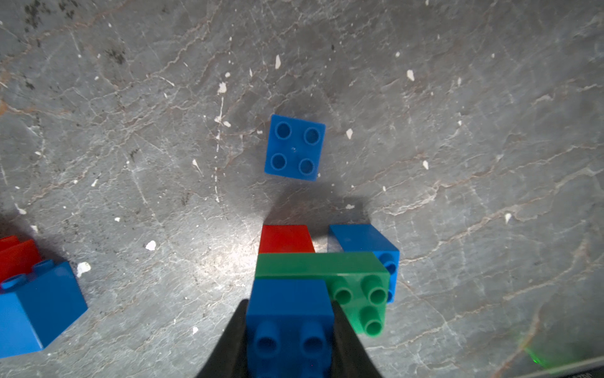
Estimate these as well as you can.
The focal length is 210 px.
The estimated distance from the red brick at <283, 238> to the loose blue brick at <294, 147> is fifty-two millimetres.
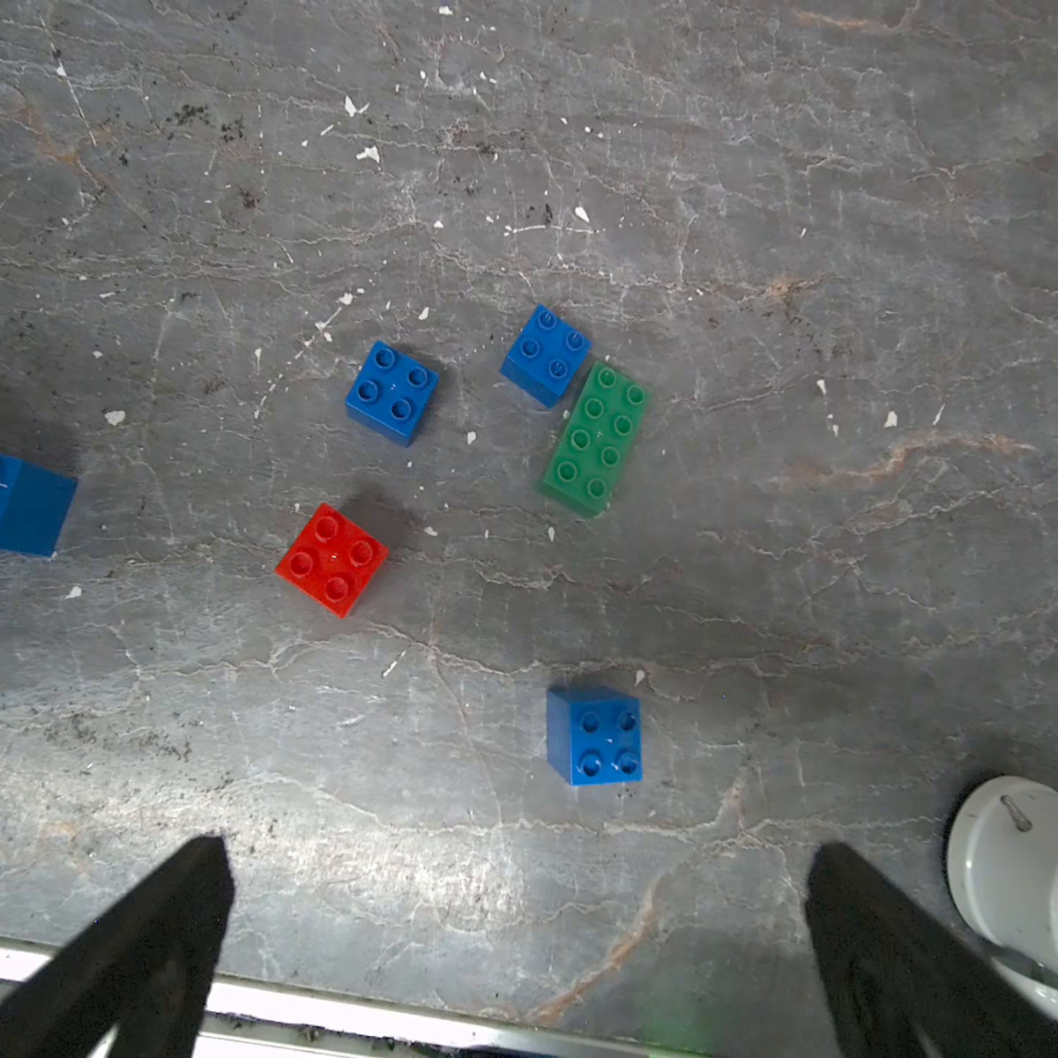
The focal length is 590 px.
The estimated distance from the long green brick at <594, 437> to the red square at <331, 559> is one hundred thirty-one millimetres.
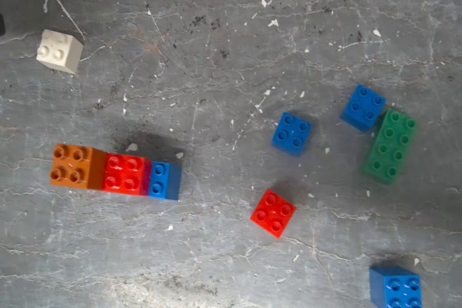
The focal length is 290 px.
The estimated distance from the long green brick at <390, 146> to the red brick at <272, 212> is one hundred thirty-two millimetres.
